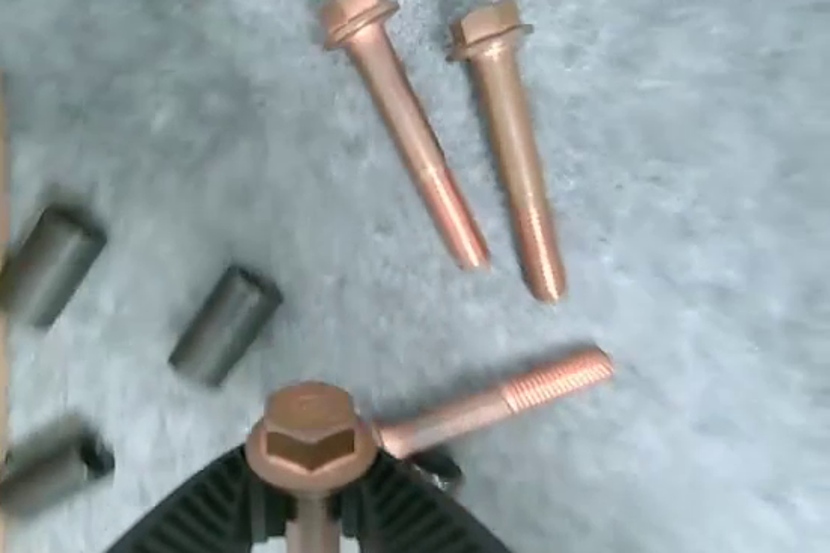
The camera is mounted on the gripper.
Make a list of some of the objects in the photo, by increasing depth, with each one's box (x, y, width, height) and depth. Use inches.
- dark metal cylinder: [169, 265, 113, 122]; 7.2 in
- dark metal cylinder: [405, 449, 59, 48]; 7.7 in

